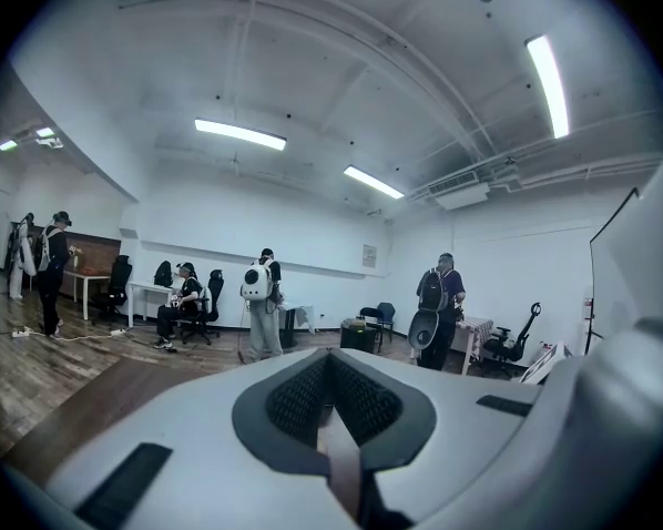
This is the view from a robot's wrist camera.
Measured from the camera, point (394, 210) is 3.88m away.
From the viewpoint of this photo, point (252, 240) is 3.22m away.
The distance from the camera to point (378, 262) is 4.60m.
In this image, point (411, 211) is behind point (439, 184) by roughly 1.56m.
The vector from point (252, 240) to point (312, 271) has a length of 1.47m.
